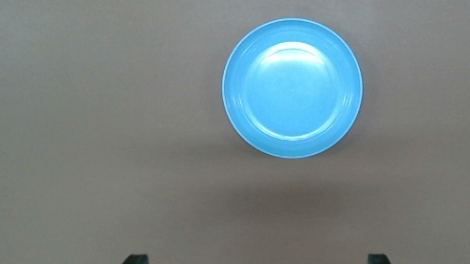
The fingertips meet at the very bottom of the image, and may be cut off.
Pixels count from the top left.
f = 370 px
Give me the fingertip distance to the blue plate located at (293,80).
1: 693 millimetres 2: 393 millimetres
2: 393 millimetres
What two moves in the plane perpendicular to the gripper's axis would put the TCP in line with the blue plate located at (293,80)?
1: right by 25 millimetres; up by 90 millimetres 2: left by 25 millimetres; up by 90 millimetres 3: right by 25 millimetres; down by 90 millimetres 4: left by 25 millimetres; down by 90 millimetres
1: right by 25 millimetres; up by 90 millimetres
